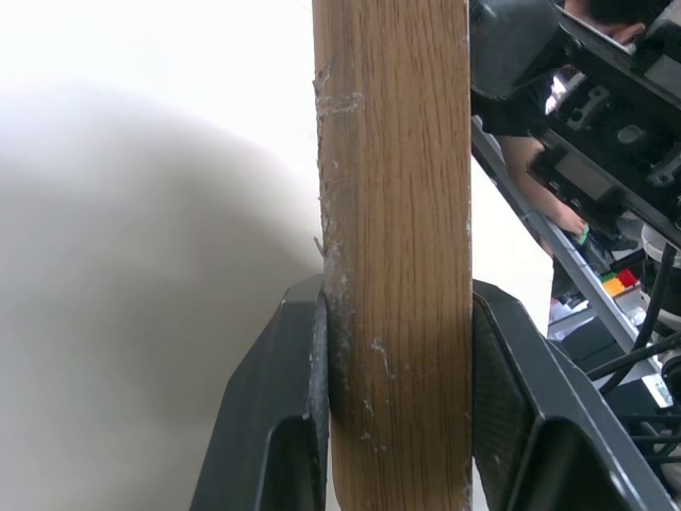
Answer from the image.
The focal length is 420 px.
Ranking the spot at (144, 131) and the spot at (364, 437) by distance from the camera, which comes out farther?
Answer:
The spot at (144, 131)
Length of the straight line joining the spot at (388, 325) and the spot at (359, 60)?
Answer:
Approximately 0.045 m
What is the distance between the camera and the spot at (321, 474)?
Answer:
Approximately 0.060 m
